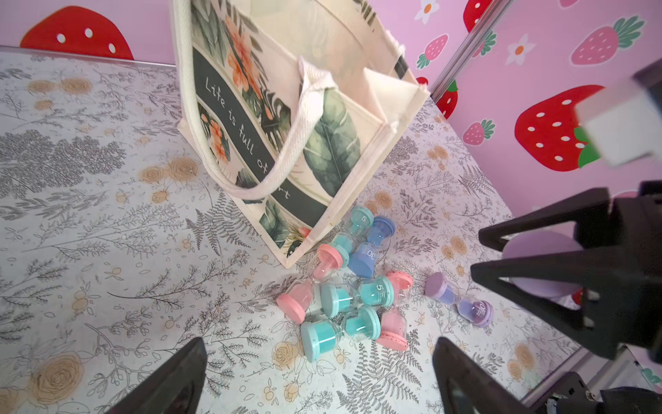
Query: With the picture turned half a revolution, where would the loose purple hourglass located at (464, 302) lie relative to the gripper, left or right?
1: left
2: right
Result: 1
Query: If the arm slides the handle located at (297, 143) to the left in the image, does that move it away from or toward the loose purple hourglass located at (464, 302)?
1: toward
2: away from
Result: 2
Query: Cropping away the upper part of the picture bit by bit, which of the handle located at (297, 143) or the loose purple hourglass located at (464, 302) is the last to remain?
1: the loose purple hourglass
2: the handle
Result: 1
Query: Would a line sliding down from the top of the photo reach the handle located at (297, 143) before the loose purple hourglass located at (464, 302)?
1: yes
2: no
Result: 1
